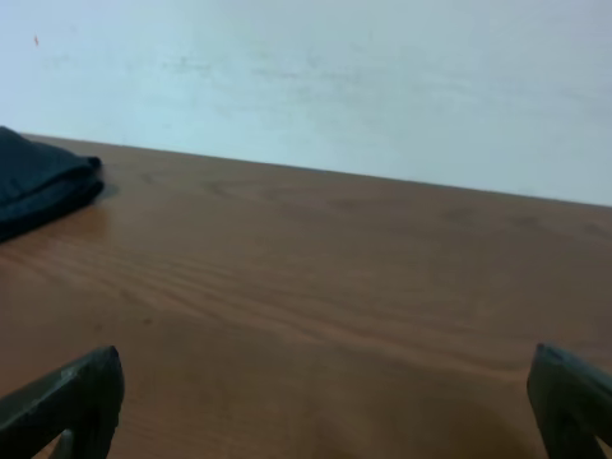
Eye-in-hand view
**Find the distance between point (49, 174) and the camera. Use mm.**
520

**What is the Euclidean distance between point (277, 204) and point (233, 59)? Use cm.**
23.1

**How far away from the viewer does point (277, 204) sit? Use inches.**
21.2

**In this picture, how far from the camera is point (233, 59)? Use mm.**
598

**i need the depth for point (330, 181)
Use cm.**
60.1

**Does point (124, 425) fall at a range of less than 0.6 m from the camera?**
yes

